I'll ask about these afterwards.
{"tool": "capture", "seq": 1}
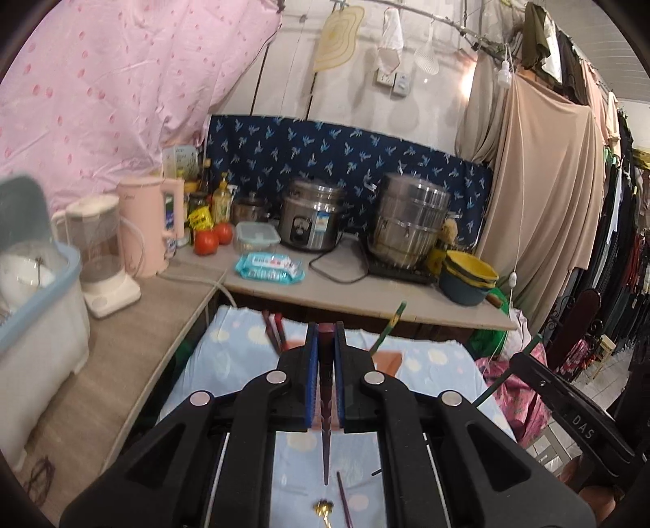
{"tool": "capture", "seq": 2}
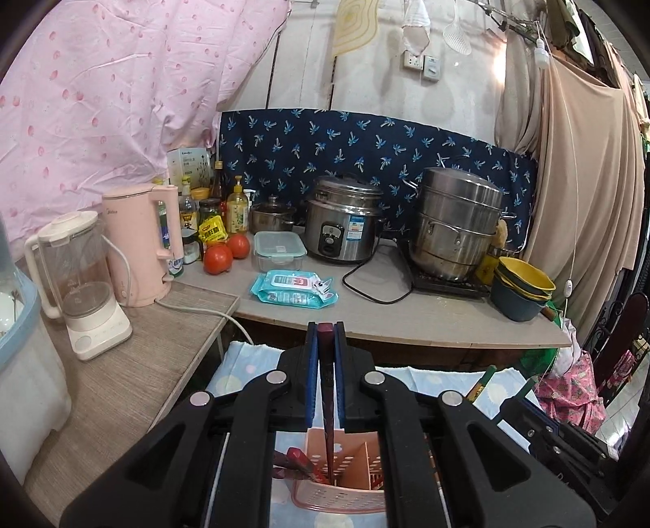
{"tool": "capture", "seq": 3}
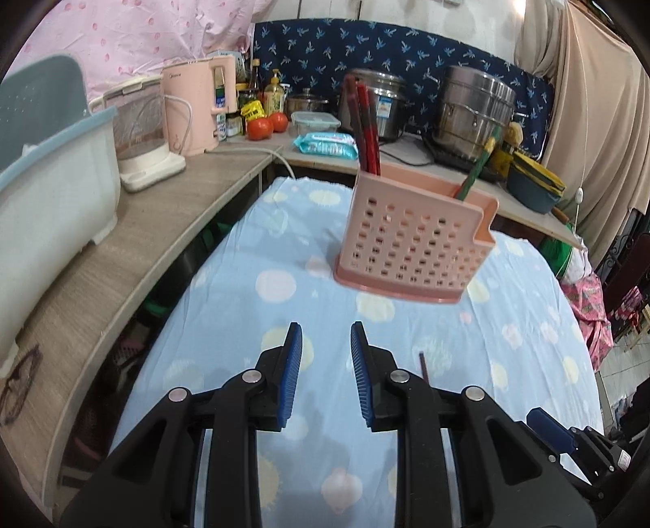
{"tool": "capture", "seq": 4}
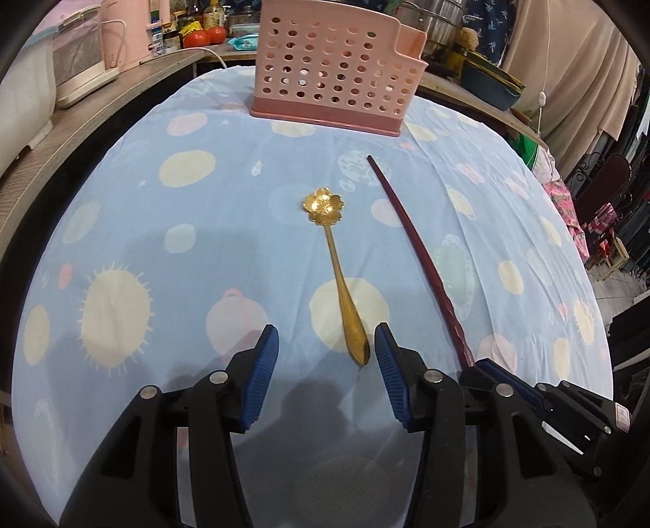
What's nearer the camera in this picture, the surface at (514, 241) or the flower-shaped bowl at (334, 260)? the flower-shaped bowl at (334, 260)
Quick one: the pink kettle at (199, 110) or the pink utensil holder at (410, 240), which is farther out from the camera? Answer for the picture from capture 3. the pink kettle
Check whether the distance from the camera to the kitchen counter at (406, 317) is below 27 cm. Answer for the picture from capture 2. no
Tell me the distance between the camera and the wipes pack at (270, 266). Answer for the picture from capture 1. 70.8 cm
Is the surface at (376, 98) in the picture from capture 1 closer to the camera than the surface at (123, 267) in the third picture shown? no
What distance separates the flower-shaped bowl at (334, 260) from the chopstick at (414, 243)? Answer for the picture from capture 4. 6.3 cm
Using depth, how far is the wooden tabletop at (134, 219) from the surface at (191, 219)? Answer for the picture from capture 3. 10.7 cm
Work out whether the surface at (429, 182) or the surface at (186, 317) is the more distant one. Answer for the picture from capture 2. the surface at (429, 182)
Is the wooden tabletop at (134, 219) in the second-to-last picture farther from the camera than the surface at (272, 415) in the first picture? yes
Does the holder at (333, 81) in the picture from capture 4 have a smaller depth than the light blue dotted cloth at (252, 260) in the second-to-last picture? yes
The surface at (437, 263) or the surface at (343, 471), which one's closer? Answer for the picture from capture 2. the surface at (343, 471)
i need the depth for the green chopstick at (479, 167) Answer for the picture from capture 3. 23.8 cm
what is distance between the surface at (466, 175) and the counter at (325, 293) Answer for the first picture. 93.0 cm
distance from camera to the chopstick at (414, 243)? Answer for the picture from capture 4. 17.5 cm
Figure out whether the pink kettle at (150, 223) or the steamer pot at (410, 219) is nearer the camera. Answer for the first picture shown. the pink kettle
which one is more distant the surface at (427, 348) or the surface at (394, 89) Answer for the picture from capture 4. the surface at (394, 89)
